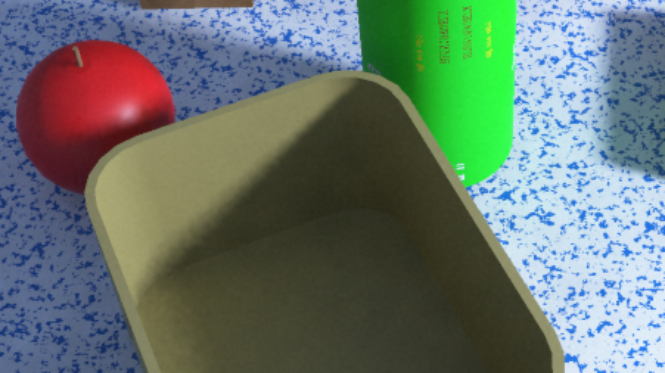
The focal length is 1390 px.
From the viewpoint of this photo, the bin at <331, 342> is 22.9 in away.
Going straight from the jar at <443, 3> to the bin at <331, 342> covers 5.8 in.
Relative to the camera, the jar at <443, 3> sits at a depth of 21.4 in.
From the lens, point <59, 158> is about 24.0 in away.
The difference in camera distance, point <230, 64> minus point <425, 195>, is 5.3 in.
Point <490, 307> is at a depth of 20.9 in.
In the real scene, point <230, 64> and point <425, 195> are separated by 6.9 in, point to point.
